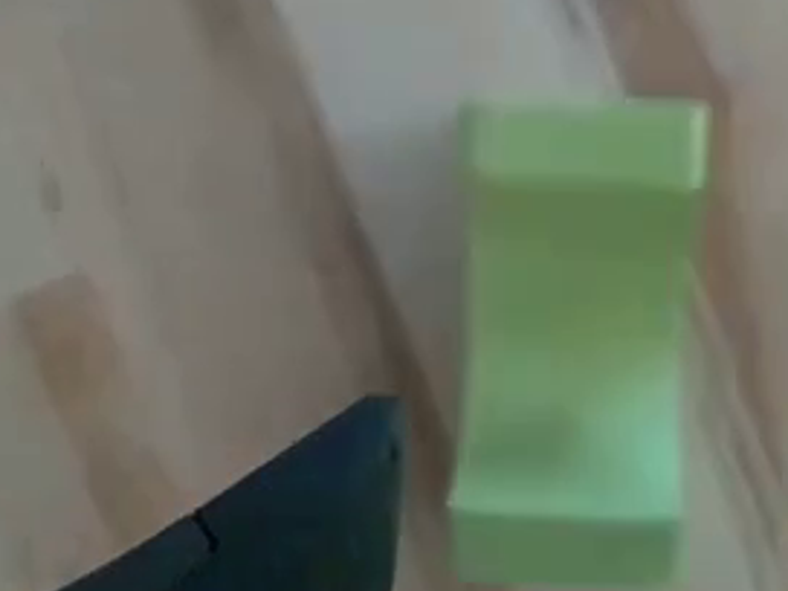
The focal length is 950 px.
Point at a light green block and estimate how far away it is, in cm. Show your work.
Location: (583, 172)
Opposite edges: (566, 584), (588, 104)
Size in the image = sqrt((588 - 566)^2 + (584 - 104)^2) = 481 px
Real size ≈ 6.2 cm
Depth = focal length * real size / size in the image = 950 * 6.2 / 481 = 12.2 cm
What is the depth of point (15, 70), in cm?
14.6
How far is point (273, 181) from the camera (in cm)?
14.6
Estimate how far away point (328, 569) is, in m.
0.077
